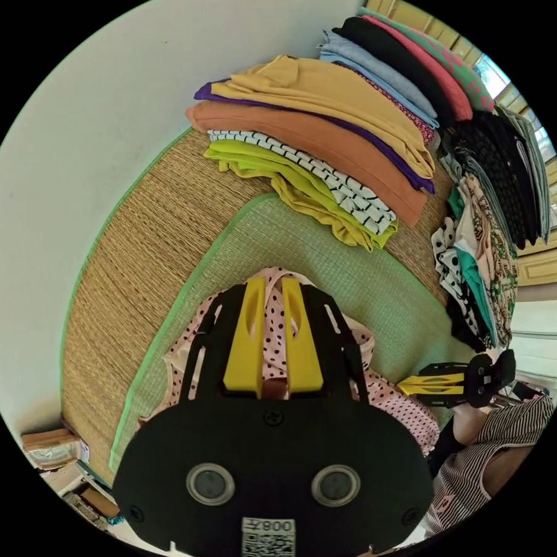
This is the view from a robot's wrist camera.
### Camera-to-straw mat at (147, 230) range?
About 10.3 inches

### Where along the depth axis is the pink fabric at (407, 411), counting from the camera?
About 9.6 inches

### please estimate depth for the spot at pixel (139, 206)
About 10.3 inches

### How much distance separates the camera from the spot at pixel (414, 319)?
About 10.9 inches

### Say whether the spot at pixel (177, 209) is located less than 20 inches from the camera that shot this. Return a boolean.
True

